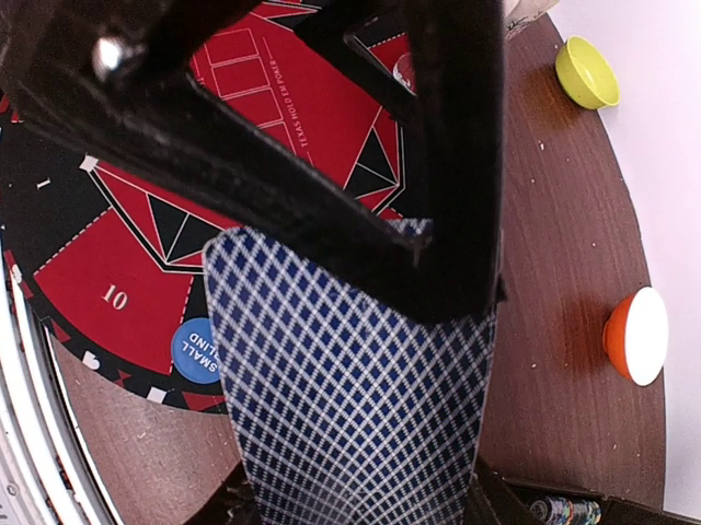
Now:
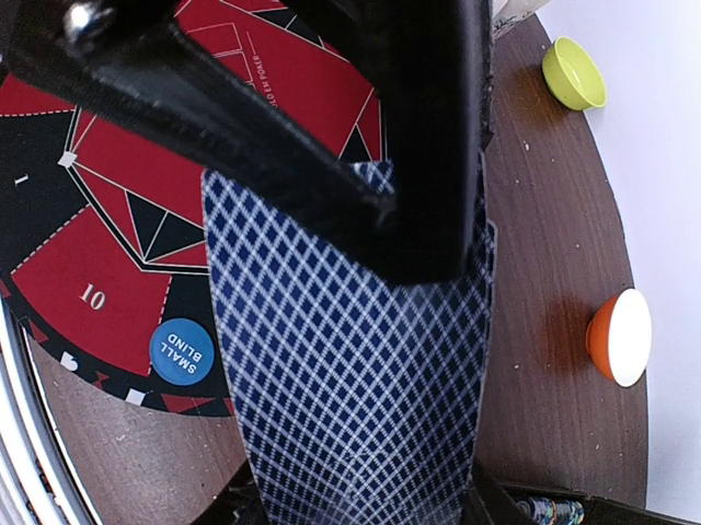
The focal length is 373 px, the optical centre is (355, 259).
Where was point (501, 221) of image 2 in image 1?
[516, 220]
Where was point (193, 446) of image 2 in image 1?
[213, 444]
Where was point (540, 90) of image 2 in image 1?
[554, 89]
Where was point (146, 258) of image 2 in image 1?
[167, 259]
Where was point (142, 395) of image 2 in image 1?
[164, 393]
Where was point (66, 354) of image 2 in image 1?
[88, 353]
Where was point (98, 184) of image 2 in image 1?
[119, 187]
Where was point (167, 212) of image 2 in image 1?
[188, 214]
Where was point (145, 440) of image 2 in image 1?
[165, 437]
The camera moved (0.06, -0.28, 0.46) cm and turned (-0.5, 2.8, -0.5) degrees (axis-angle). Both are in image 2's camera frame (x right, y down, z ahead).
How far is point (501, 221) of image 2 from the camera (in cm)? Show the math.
Match in image 1: (516, 220)
Lens distortion: too large to triangulate
Estimated depth: about 36.2 cm
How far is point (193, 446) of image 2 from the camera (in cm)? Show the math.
Match in image 1: (213, 444)
Lens distortion: too large to triangulate
Estimated depth: about 23.6 cm
